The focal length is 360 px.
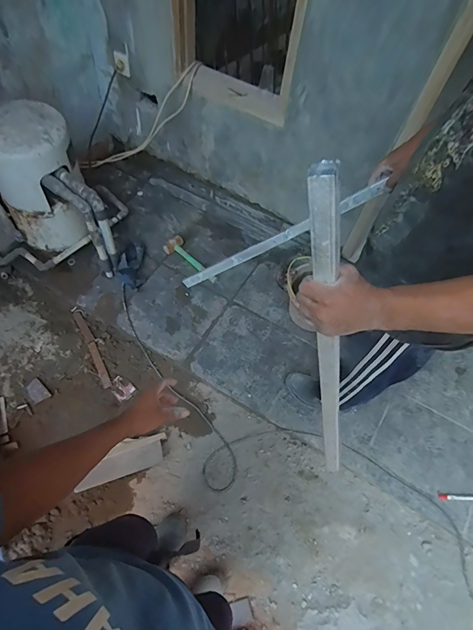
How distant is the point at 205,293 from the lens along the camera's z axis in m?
1.721

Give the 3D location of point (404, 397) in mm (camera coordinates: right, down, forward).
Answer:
(685, 352, 1519)

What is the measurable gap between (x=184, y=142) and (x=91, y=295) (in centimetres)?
86.2

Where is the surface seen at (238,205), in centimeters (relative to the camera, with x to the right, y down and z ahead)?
(0.1, -55.1, 196.6)

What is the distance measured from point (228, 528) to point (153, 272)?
1170 mm

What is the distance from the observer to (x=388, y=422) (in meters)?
1.466

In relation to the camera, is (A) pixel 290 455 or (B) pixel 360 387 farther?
(A) pixel 290 455

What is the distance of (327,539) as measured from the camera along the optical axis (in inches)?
49.39

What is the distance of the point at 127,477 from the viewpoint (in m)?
1.331

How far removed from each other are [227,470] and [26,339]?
105.3cm

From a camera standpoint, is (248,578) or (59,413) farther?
(59,413)

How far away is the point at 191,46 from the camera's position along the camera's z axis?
1632mm

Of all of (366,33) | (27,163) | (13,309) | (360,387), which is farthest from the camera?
(13,309)

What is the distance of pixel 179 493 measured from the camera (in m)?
1.339

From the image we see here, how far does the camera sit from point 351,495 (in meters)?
1.325

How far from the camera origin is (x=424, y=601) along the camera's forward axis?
1.214 m

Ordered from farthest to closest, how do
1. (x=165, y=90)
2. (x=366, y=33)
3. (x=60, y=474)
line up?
(x=165, y=90) > (x=366, y=33) > (x=60, y=474)

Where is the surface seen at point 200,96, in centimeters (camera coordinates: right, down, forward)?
(-16.1, -90.9, 165.2)

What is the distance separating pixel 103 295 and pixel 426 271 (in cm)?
138.5

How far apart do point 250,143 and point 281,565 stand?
67.42 inches

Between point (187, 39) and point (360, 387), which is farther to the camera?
point (187, 39)

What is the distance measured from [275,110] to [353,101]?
0.320m

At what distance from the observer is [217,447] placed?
1419 mm
